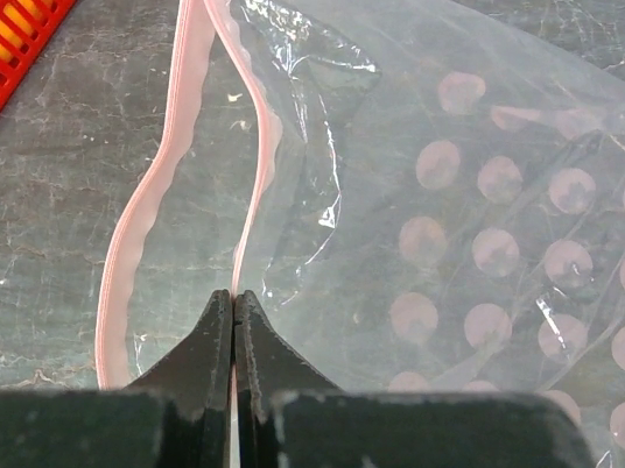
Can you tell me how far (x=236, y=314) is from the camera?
0.402ft

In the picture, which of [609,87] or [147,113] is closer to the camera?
[609,87]

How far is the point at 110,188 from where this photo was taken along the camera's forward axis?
36.6cm

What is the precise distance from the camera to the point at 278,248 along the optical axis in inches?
12.84

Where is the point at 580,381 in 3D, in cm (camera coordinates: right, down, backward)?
(14.3, 8.0, -29.3)

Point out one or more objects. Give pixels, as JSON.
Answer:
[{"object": "clear zip-top bag", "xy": [505, 195]}, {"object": "pink zipper", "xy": [132, 231]}]

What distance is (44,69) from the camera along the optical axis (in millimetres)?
405

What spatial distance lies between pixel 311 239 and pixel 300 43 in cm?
14.5

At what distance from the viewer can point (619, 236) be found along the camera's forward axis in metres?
0.309

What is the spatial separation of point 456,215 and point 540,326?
0.077 meters

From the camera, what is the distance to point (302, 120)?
1.152 ft

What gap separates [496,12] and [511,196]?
0.133 metres

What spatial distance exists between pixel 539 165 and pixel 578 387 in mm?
127

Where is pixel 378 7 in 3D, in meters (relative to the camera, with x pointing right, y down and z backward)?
(0.045, -0.160, -0.368)

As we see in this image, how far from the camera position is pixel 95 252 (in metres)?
0.354

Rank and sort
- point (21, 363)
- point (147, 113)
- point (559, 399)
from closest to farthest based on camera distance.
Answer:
point (559, 399) → point (21, 363) → point (147, 113)

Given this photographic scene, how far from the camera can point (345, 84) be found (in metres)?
0.351
